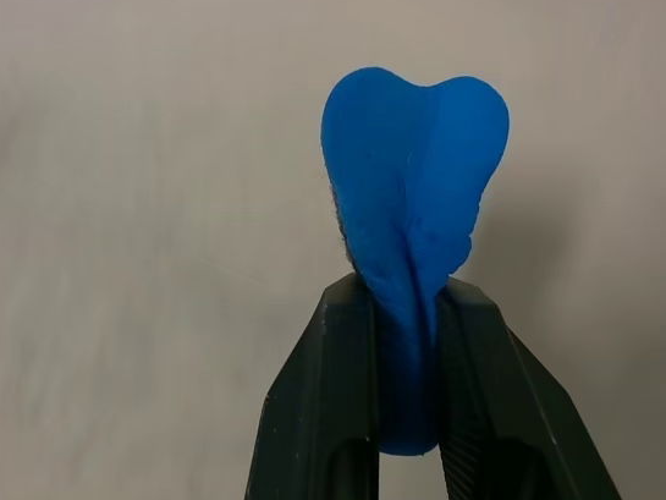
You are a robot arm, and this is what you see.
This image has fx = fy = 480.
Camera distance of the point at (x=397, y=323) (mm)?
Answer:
78 millimetres.
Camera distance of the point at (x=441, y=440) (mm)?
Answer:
74 millimetres.
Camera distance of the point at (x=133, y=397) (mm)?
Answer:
153 millimetres.
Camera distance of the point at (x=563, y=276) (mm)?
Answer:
146 millimetres.
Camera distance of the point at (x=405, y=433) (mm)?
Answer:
75 millimetres.
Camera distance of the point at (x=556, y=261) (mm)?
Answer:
147 millimetres.
